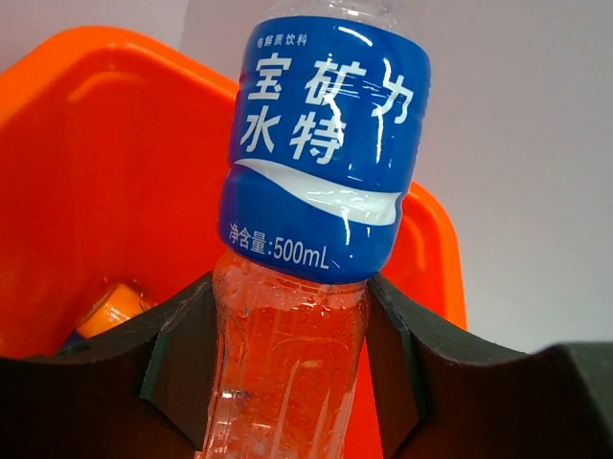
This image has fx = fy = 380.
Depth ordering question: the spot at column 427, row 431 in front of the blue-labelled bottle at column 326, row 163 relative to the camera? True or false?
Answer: True
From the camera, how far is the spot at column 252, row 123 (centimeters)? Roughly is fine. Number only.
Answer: 11
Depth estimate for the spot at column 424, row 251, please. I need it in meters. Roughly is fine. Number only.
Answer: 0.28
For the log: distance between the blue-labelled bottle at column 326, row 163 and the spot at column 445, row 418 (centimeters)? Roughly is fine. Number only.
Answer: 7
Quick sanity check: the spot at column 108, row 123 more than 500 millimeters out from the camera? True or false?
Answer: False
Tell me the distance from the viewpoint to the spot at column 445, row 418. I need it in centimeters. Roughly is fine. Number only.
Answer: 6
